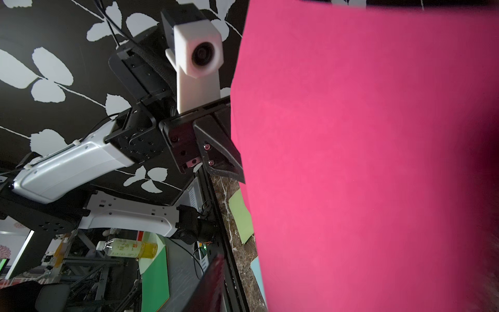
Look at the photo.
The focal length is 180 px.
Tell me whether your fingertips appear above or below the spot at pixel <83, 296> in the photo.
The fingertips appear above the spot at pixel <83, 296> in the photo.
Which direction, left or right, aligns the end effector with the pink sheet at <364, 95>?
Right, as far as I can tell.
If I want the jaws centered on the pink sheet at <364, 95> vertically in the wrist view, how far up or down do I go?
8.2 centimeters up in the wrist view.
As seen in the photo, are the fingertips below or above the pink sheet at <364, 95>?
The fingertips appear below the pink sheet at <364, 95> in the photo.
